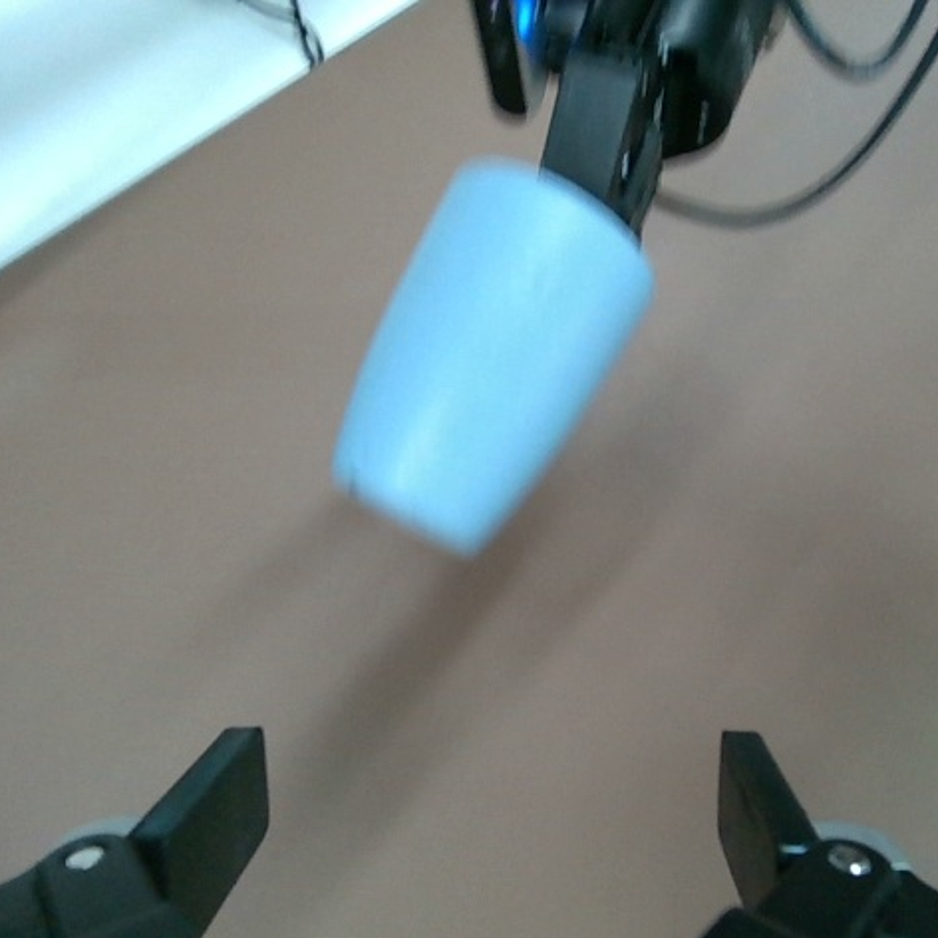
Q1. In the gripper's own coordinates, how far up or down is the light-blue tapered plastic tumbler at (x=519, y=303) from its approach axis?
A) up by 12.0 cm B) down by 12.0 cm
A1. A) up by 12.0 cm

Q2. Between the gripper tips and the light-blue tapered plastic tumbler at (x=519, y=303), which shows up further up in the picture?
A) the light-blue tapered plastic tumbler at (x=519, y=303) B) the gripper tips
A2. A) the light-blue tapered plastic tumbler at (x=519, y=303)

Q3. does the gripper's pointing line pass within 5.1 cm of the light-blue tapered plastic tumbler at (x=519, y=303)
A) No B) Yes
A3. A) No

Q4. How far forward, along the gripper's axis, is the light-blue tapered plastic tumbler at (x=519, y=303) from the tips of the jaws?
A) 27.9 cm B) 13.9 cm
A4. B) 13.9 cm

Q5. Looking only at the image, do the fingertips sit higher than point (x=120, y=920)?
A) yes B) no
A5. A) yes

